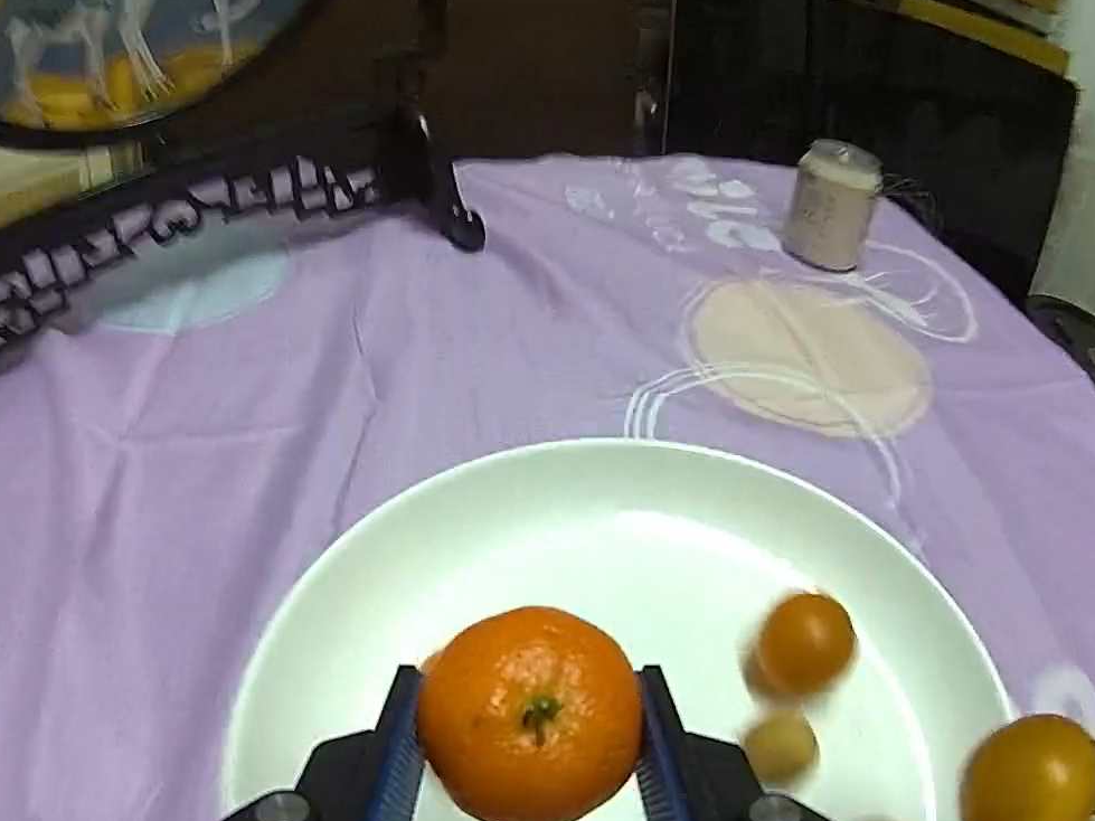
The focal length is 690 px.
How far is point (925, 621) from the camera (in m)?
0.226
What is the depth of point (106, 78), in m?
0.284
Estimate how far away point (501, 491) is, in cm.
26.0
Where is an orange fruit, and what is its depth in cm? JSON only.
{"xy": [528, 724], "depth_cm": 10.0}
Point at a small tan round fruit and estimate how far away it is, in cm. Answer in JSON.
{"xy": [783, 744], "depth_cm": 19.4}
